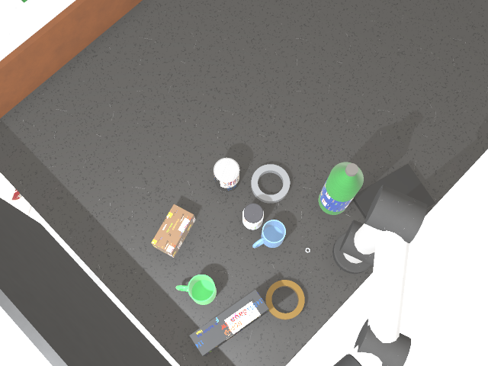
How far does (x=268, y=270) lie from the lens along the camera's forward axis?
168.4 centimetres

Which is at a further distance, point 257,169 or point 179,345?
point 257,169

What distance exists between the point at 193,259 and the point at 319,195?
41.3 centimetres

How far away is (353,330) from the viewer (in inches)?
99.65

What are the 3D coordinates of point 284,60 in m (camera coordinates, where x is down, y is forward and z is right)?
(-0.391, 1.871, 0.130)

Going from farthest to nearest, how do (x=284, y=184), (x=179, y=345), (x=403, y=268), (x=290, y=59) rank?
(x=290, y=59)
(x=284, y=184)
(x=179, y=345)
(x=403, y=268)

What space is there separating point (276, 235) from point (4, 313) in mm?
1465

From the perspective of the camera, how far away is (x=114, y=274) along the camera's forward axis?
1.68m

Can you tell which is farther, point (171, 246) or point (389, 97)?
point (389, 97)

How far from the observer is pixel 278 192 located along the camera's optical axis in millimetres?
1724

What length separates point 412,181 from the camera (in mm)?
1736

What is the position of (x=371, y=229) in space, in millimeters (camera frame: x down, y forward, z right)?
(106, 1325, 289)

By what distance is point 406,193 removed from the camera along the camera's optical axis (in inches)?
67.91

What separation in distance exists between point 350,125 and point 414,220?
667 millimetres

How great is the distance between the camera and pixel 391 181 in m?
1.74

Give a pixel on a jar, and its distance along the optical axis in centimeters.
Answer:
(252, 216), 162.9 centimeters

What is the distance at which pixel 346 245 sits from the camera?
59.63 inches

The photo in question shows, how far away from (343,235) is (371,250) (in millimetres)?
223
